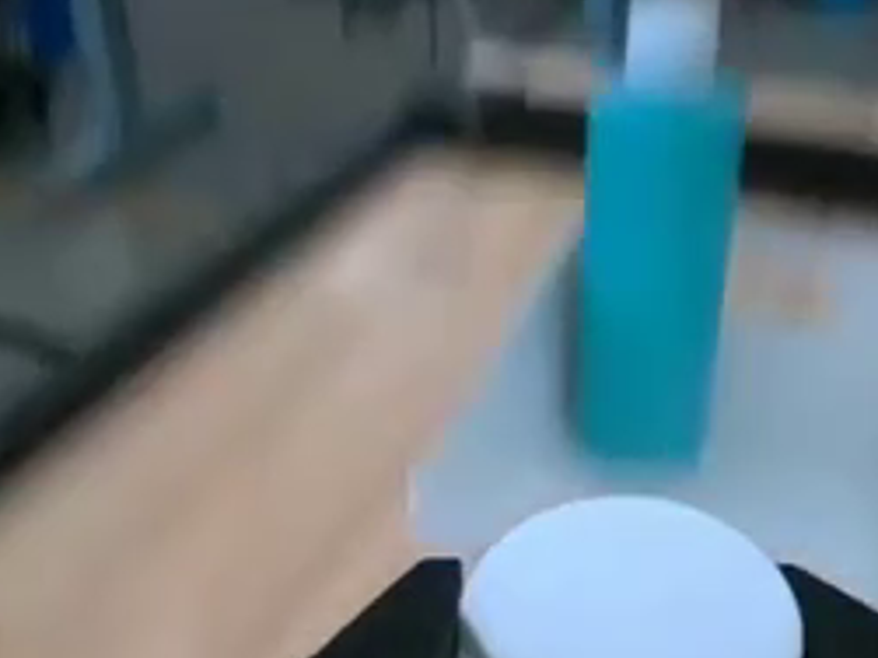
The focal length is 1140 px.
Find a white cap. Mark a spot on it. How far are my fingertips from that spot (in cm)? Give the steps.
Where the fingertips would meet: at (614, 625), depth ≈ 11.0 cm
White cap: at (683, 64), depth ≈ 34.2 cm
Forward = object depth − fingertip depth = 34.2 − 11.0 = 23.2 cm
Right of the fingertips ≈ 4.3 cm
Down from the fingertips ≈ -12.9 cm
Distance = √(forward² + right² + down²) = √(23.2² + 4.3² + (-12.9)²) = 26.9 cm
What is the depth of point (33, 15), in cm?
316.6
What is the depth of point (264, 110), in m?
3.138
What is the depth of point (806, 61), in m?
3.463
